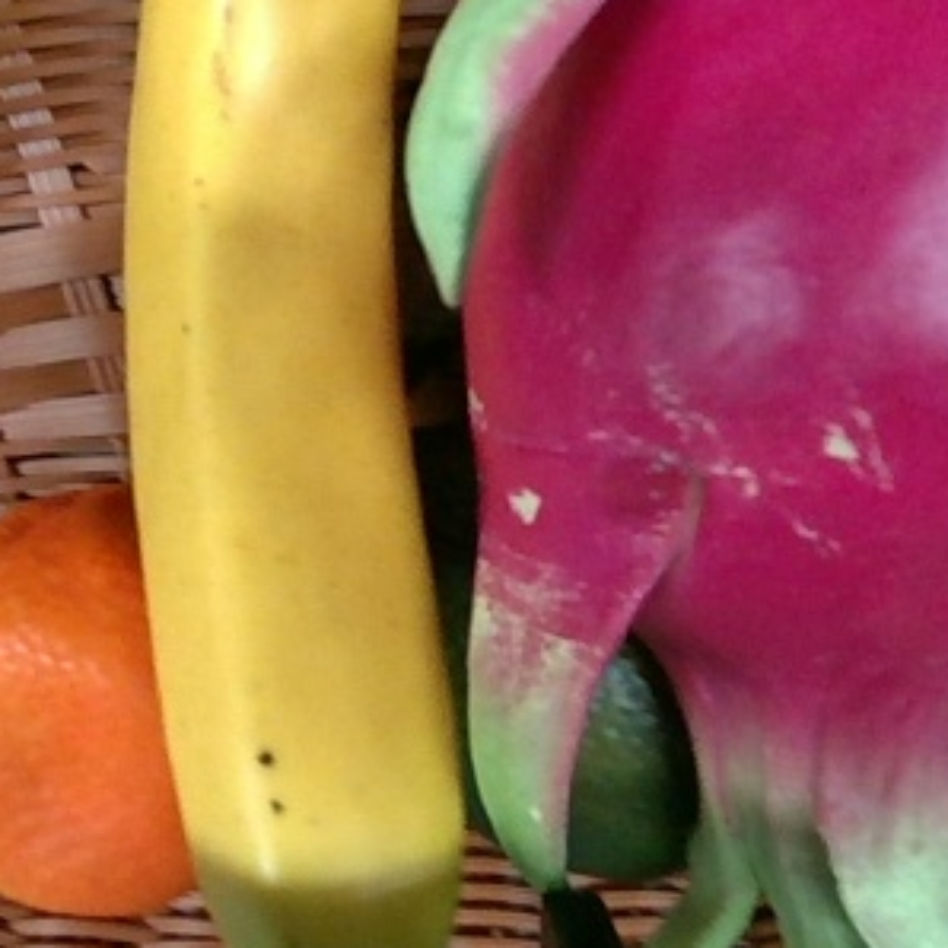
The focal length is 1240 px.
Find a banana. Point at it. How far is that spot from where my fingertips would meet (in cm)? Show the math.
Where the fingertips would meet: at (260, 936), depth ~ 16.4 cm
Banana: at (287, 580), depth ~ 16.0 cm
Ahead = object depth - fingertip depth = 16.0 - 16.4 = -0.4 cm
Right of the fingertips ~ 0.4 cm
Down from the fingertips ~ -4.8 cm
Total distance = sqrt(ahead**2 + right**2 + down**2) = sqrt((-0.4)**2 + 0.4**2 + (-4.8)**2) = 4.8 cm
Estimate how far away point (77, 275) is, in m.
0.241
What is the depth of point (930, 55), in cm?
10.8
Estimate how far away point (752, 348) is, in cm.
11.8
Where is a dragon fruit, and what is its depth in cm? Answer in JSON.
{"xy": [882, 167], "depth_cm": 10.9}
